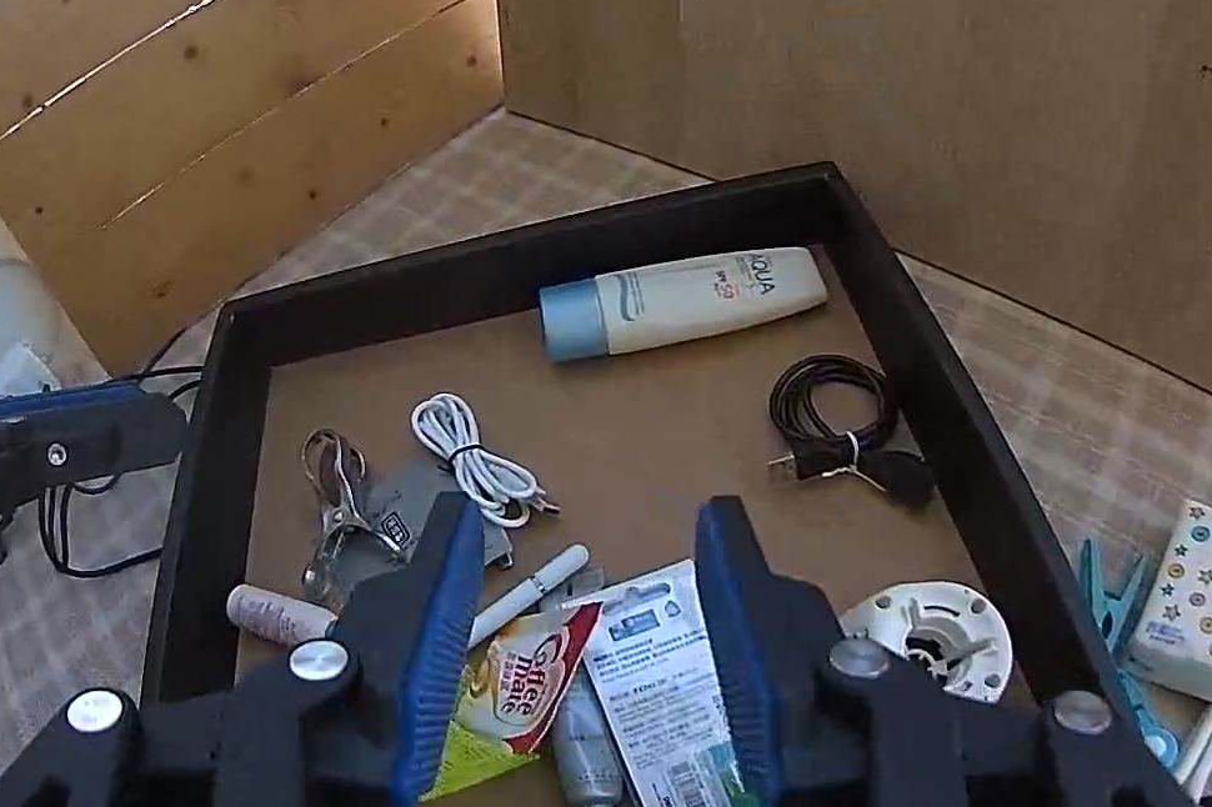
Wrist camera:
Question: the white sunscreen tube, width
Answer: 0.041 m.

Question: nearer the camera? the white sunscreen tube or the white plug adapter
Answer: The white plug adapter.

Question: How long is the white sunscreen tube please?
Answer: 0.142 m.

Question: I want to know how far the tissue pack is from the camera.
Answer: 0.203 m.

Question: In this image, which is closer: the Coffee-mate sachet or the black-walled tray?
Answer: The Coffee-mate sachet.

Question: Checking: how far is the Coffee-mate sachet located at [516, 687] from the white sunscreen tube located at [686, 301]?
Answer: 0.195 m.

